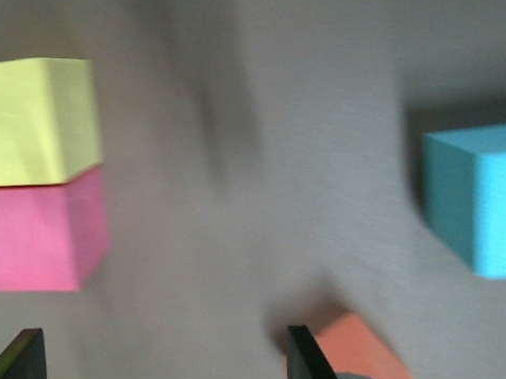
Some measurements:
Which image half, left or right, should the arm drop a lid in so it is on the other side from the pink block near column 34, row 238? right
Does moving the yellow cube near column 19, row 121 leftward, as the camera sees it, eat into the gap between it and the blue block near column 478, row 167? no
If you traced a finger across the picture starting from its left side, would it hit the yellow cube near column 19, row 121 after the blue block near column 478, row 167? no
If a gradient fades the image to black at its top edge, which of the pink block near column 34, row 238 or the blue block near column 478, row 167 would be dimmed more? the blue block
